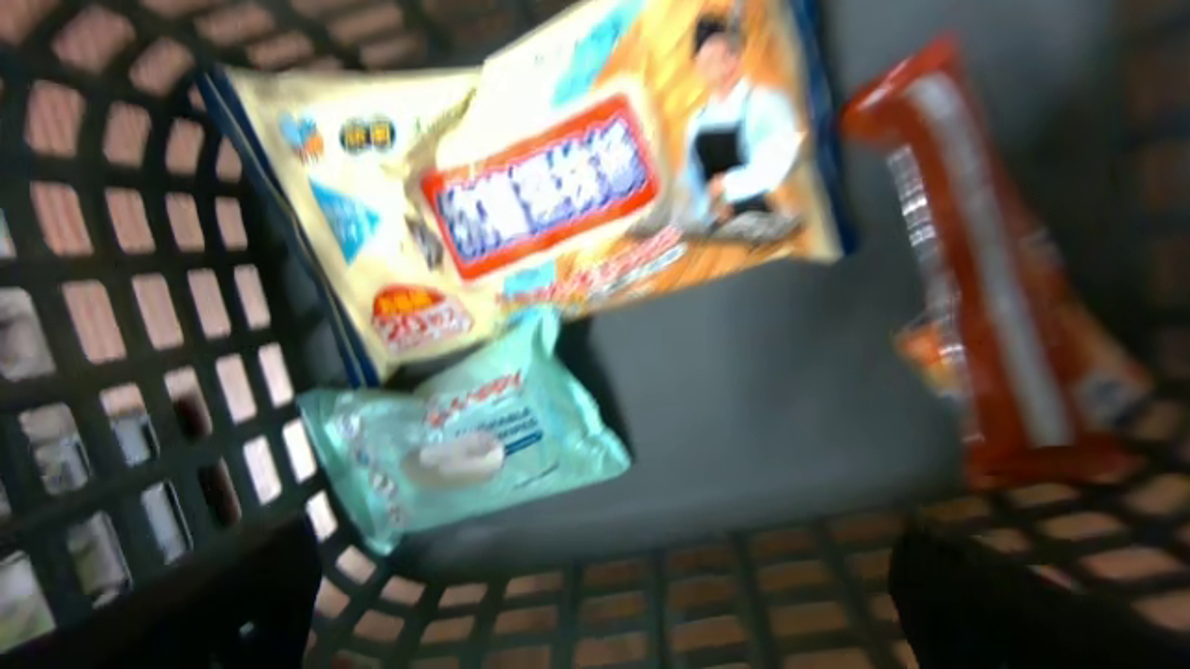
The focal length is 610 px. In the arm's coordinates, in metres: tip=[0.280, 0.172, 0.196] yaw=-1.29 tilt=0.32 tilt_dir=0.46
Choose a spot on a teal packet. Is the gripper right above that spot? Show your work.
Teal packet: at (443, 454)
Where the gripper would land: (619, 355)
Gap right in the image: about -0.073 m
Gap up in the image: about -0.040 m
Image right, in the arm's axes = (cos(yaw), sin(yaw)) = (cos(-1.29), sin(-1.29)) = (0.277, -0.961)
Image up, in the arm's axes = (-sin(yaw), cos(yaw)) = (0.961, 0.277)
Move = gap right * image right + gap up * image up = -0.073 * (0.277, -0.961) + (-0.040) * (0.961, 0.277) = (-0.059, 0.059) m
New position = tip + move = (0.280, 0.172) + (-0.059, 0.059) = (0.221, 0.231) m
Distance to move = sqrt((-0.059)^2 + 0.059^2) = 0.083 m
Lined up (within 0.02 m)? 0.083 >= 0.02, so no
